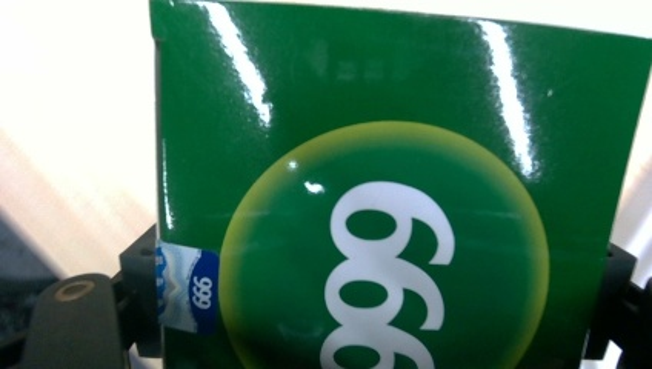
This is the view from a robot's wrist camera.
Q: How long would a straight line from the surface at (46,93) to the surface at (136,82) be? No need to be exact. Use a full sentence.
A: The direct distance between the surface at (46,93) and the surface at (136,82) works out to 5 cm.
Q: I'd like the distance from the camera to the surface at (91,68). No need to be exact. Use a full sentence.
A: The depth of the surface at (91,68) is 17 cm.
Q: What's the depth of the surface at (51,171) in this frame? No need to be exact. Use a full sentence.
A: The surface at (51,171) is at a depth of 17 cm.
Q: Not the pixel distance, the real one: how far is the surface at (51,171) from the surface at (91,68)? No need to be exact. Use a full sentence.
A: The direct distance between the surface at (51,171) and the surface at (91,68) works out to 6 cm.
